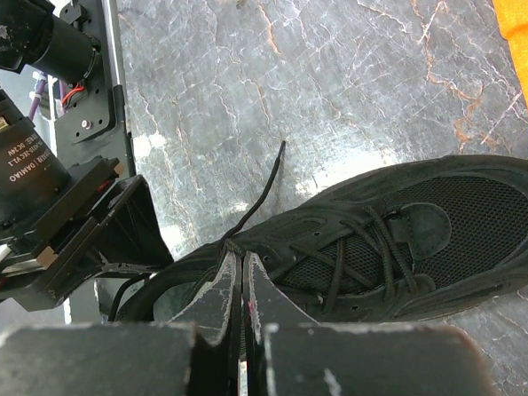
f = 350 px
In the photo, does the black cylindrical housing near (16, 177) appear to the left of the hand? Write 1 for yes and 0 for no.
1

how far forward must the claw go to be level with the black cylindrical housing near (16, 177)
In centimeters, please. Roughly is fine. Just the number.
4

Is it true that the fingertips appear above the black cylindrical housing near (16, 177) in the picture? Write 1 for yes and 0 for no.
0

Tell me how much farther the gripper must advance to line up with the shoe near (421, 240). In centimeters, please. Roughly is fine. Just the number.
2

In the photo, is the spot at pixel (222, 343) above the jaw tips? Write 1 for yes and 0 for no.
0

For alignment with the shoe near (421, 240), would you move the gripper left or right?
right

